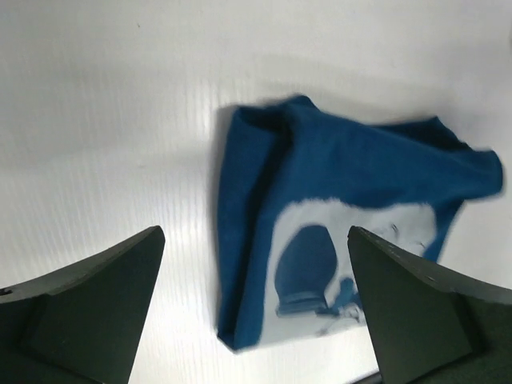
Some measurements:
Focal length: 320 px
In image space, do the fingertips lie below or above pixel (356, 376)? The fingertips appear above pixel (356, 376) in the picture.
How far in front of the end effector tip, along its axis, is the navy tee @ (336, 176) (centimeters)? 7.4 cm along the approach axis.
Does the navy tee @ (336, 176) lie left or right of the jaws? The answer is right.
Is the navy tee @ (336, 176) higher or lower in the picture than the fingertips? In the picture, the navy tee @ (336, 176) appears higher than the fingertips.
